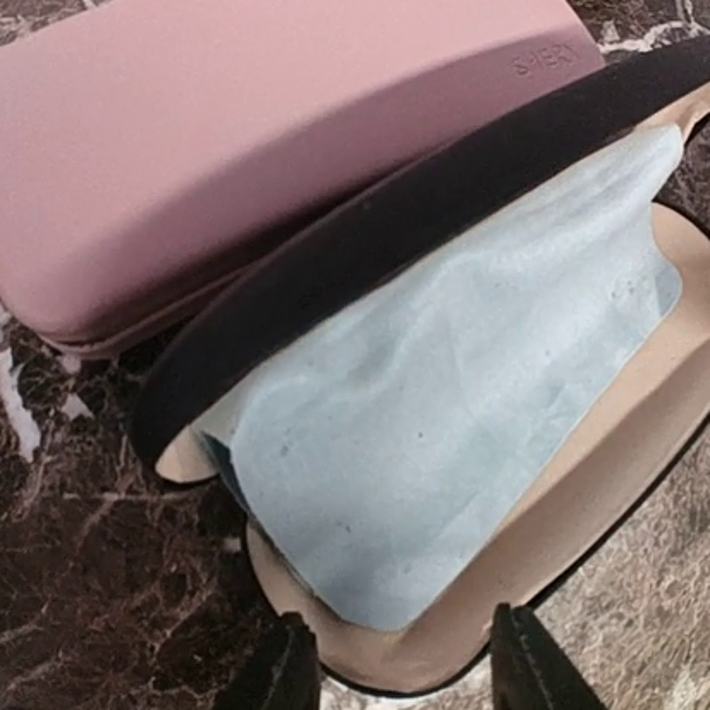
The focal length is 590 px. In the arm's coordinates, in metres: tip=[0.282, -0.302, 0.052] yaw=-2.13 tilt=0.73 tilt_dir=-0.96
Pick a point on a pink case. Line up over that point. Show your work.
Pink case: at (145, 143)
Going straight down, the gripper lands at: (374, 609)
Error right in the picture: about -0.050 m
Error up in the picture: about 0.090 m
Picture right, in the arm's axes = (cos(yaw), sin(yaw)) = (cos(-2.13), sin(-2.13)) = (-0.531, -0.848)
Picture up, in the arm's axes = (-sin(yaw), cos(yaw)) = (0.848, -0.531)
Move = error right * picture right + error up * picture up = -0.050 * (-0.531, -0.848) + 0.090 * (0.848, -0.531) = (0.103, -0.005) m
Target = tip + move = (0.282, -0.302) + (0.103, -0.005) = (0.385, -0.307) m
Length of the move = sqrt(0.103^2 + (-0.005)^2) = 0.103 m
Already lined up (within 0.02 m)? 0.103 >= 0.02, so no
